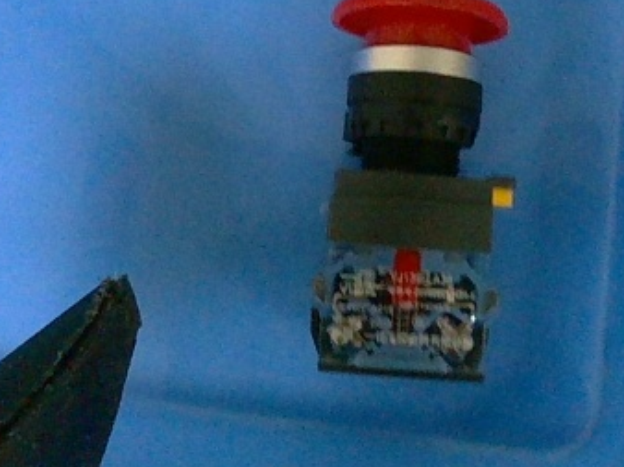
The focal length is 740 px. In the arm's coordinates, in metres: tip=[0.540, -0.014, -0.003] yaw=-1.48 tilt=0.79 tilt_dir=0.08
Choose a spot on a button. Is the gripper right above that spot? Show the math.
Button: at (412, 198)
Where the gripper would land: (394, 300)
Gap right in the picture ≈ 0.003 m
Gap up in the picture ≈ 0.020 m
Picture right, in the arm's axes = (cos(yaw), sin(yaw)) = (cos(-1.48), sin(-1.48)) = (0.091, -0.996)
Picture up, in the arm's axes = (-sin(yaw), cos(yaw)) = (0.996, 0.091)
Move = gap right * picture right + gap up * picture up = 0.003 * (0.091, -0.996) + 0.020 * (0.996, 0.091) = (0.020, -0.001) m
Goal = tip + move = (0.540, -0.014) + (0.020, -0.001) = (0.560, -0.015) m
Length of the move = sqrt(0.020^2 + (-0.001)^2) = 0.02002 m
Lined up (within 0.02 m)? 0.02002 >= 0.02, so no
